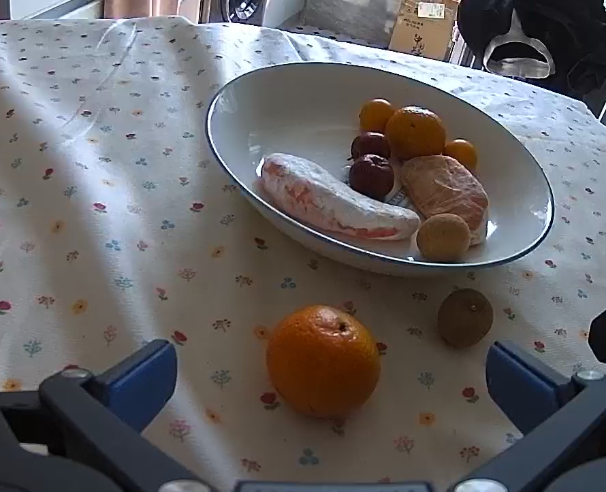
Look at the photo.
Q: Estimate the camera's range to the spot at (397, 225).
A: 0.254 m
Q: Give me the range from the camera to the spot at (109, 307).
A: 0.203 m
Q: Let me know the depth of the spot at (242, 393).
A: 0.193 m
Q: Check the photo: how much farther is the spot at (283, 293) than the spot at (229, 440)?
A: 0.060 m
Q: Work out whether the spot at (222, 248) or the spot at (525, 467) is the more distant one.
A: the spot at (222, 248)
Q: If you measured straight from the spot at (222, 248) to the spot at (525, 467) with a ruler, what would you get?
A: 0.201 m
